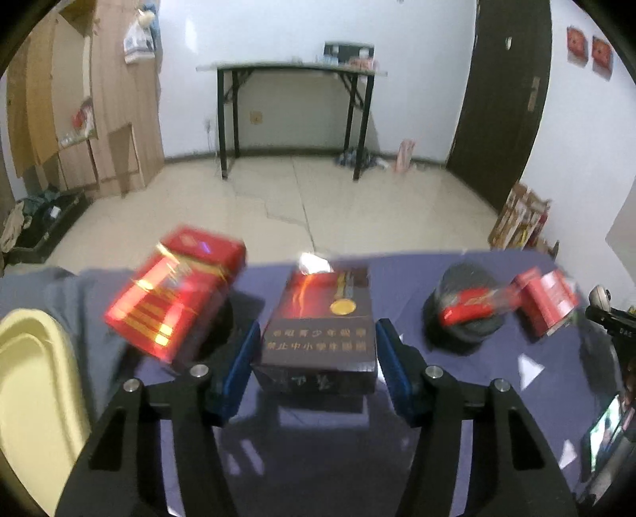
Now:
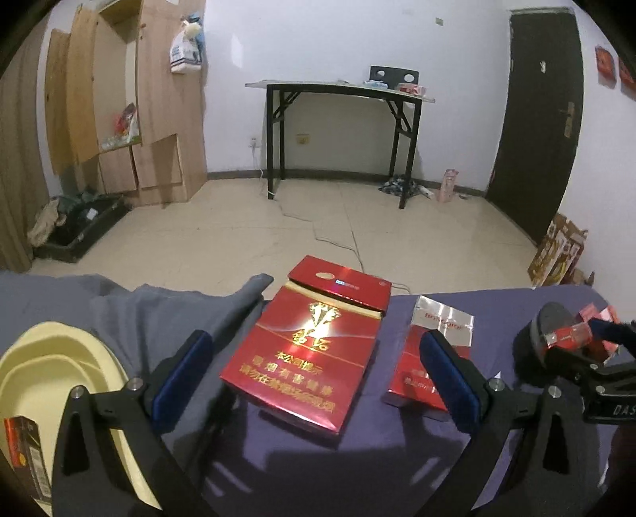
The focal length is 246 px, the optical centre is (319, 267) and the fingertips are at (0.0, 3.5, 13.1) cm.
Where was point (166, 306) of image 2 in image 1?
[101, 283]
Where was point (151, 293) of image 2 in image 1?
[91, 275]
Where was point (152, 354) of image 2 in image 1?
[89, 323]
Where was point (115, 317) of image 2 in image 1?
[62, 297]
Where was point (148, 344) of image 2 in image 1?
[86, 316]
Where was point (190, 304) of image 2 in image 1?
[119, 278]
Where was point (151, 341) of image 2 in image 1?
[88, 313]
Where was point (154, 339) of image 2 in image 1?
[91, 311]
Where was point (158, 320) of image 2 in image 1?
[94, 295]
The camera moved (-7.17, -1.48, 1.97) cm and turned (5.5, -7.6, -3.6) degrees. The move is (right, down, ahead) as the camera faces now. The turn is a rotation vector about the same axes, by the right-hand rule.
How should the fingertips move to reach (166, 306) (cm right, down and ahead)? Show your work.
Match in image 1: (101, 283)
Lens distortion: too large to triangulate
Depth by eye ~ 19.3 cm
Right of the camera ~ -14.1 cm
Down from the camera ~ 3.6 cm
From the fingertips = (right, down, depth) - fingertips = (-14.1, 3.6, 19.3) - (0.0, 3.5, 13.1) = (-14.1, 0.1, 6.2) cm
Would closing now pinch that exact spot? no
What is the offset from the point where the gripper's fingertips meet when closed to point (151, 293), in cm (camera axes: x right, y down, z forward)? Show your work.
Match in image 1: (91, 275)
Lens distortion: too large to triangulate
Depth by eye ~ 20.1 cm
Right of the camera ~ -16.7 cm
Down from the camera ~ 2.6 cm
From the fingertips = (right, down, depth) - fingertips = (-16.7, 2.6, 20.1) - (0.0, 3.5, 13.1) = (-16.7, -0.9, 7.0) cm
Would closing now pinch that exact spot? no
